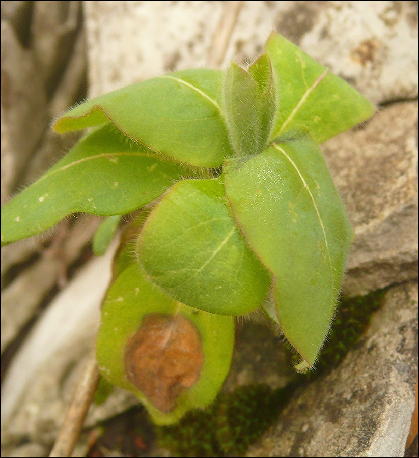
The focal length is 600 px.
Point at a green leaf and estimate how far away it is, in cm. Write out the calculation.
Pixel: (294, 233)
Endpoints: (274, 146), (312, 364)
Span in the image = √((312 − 274)² + (364 − 146)²) = 221 px
Real span ≈ 3.8 cm
Distance from the camera = focal length × real span / span in the image = 600 × 3.8 / 221 = 10.3 cm
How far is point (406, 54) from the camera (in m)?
0.151
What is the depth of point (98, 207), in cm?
11.3
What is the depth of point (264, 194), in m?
0.102
